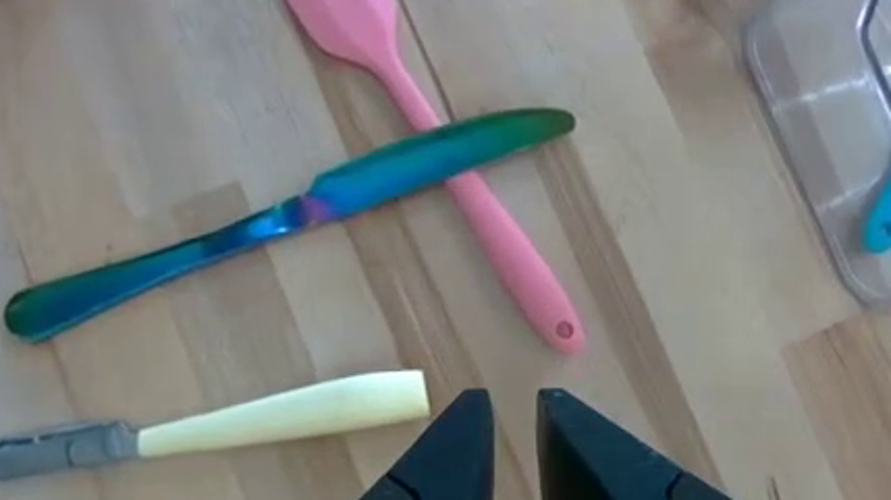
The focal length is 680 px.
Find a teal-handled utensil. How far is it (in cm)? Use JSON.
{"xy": [428, 158], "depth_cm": 26.3}
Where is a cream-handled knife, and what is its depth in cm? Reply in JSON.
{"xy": [358, 403], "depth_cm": 25.7}
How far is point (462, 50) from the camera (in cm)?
27.9
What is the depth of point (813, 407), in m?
0.274
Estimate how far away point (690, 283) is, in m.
0.276
